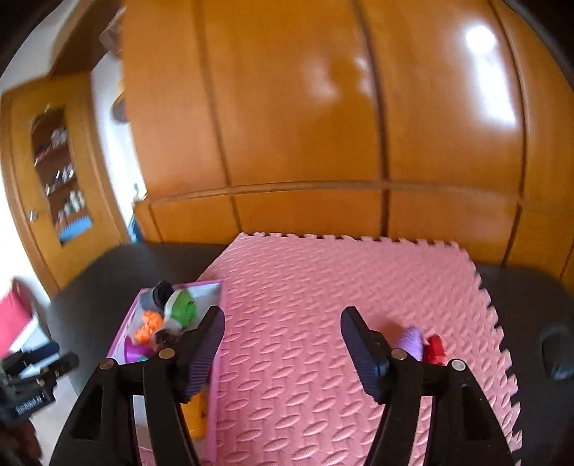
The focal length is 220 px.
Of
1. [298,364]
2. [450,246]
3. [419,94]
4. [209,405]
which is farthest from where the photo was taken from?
[450,246]

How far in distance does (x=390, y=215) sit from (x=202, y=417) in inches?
19.91

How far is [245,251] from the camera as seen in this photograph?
1.703 feet

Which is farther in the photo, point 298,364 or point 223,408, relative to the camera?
point 298,364

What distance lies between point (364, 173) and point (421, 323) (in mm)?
314

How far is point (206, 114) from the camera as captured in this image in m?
0.458

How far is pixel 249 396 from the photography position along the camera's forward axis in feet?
0.727

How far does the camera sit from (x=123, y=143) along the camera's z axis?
1245 mm

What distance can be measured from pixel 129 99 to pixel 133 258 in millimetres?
587

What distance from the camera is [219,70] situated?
14.96 inches

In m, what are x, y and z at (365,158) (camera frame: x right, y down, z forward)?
(0.172, -0.189, 0.407)

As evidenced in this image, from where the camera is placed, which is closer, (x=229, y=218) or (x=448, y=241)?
(x=448, y=241)

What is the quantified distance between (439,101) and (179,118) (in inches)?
24.89

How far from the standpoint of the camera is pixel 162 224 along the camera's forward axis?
0.731 m

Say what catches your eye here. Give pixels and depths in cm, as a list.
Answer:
- pink mat (323, 287): 37.5 cm
- foam mat (323, 305): 34.0 cm
- wall panels (305, 125): 41.0 cm

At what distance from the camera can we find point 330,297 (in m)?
0.353

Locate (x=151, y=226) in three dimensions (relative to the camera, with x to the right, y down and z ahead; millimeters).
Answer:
(-518, -97, 763)

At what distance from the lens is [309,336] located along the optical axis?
29.3cm
